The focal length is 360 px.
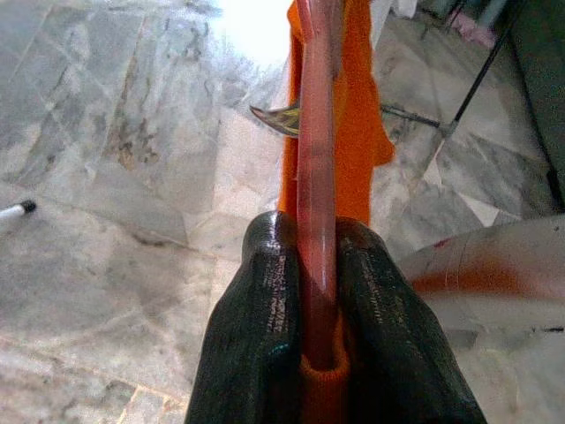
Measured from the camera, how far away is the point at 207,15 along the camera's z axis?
52.16 inches

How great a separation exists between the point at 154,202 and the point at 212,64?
563mm

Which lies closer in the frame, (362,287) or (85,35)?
(362,287)

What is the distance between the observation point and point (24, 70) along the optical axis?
3.357 ft

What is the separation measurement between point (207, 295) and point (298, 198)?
75.9 centimetres

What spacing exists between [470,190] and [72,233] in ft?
3.637

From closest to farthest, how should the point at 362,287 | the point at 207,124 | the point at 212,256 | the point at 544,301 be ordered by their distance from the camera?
the point at 362,287 < the point at 544,301 < the point at 212,256 < the point at 207,124

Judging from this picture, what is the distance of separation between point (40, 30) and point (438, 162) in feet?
4.362

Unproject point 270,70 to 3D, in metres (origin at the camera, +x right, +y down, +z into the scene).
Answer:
(-0.050, -0.486, 1.223)

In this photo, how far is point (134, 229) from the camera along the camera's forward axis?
0.841 m

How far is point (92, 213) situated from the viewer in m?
0.841

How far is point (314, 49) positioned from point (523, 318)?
10.46 inches

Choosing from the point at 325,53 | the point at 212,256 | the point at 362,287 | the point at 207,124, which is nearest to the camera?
the point at 362,287

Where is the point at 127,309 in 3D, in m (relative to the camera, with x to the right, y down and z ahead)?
(-0.330, 0.203, 0.748)

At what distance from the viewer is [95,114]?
98.8 centimetres

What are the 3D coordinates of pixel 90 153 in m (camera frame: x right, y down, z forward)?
(-0.503, -0.153, 0.921)

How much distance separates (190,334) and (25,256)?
39.2 cm

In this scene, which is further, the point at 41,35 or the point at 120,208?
the point at 41,35

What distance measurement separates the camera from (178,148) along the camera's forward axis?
3.213ft

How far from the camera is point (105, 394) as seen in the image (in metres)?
0.663

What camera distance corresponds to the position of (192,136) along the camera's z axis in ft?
3.312

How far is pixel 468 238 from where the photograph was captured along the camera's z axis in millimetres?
315
